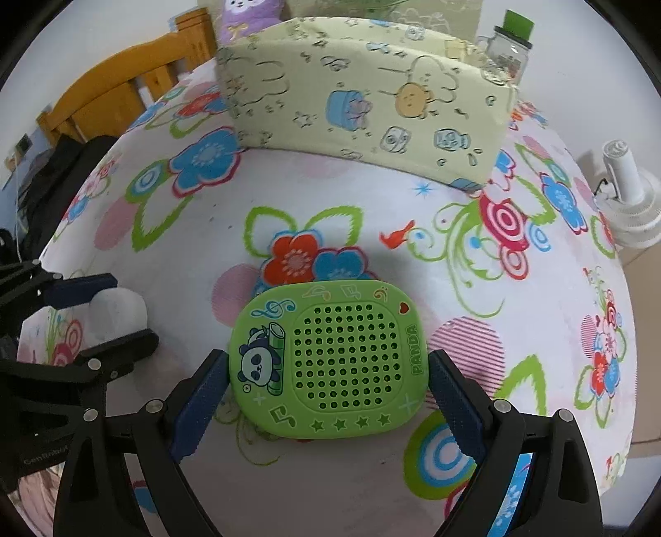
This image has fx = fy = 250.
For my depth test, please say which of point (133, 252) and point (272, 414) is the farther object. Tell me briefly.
Point (133, 252), it's more distant.
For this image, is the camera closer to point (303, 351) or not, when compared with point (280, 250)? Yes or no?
yes
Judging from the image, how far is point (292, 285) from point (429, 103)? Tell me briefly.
Roughly 133 mm.
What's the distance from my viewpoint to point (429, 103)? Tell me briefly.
Point (429, 103) sits about 115 mm away.
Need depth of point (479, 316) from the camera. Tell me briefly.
The camera is 134 mm from point (479, 316).
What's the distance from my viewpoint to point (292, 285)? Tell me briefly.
The depth is 122 mm.
